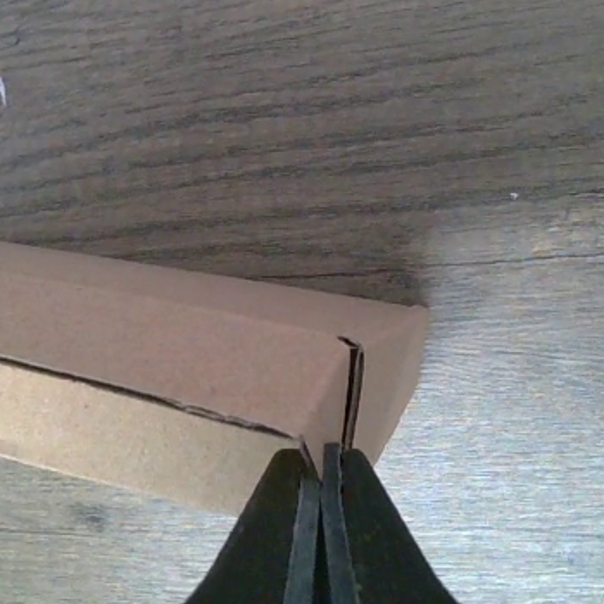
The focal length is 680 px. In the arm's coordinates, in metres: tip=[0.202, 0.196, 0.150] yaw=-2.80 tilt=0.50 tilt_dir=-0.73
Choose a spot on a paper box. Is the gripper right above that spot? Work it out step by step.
Paper box: at (151, 378)
Spot straight below the gripper: (318, 491)
Error right in the image ≈ -0.028 m
Error up in the image ≈ 0.014 m
Image right, in the arm's axes = (cos(yaw), sin(yaw)) = (cos(-2.80), sin(-2.80)) = (-0.942, -0.335)
Image up, in the arm's axes = (-sin(yaw), cos(yaw)) = (0.335, -0.942)
Move = error right * image right + error up * image up = -0.028 * (-0.942, -0.335) + 0.014 * (0.335, -0.942) = (0.031, -0.004) m
Target = tip + move = (0.202, 0.196) + (0.031, -0.004) = (0.233, 0.192) m
Length of the move = sqrt(0.031^2 + (-0.004)^2) = 0.031 m
Lined up (within 0.02 m)? 0.031 >= 0.02, so no
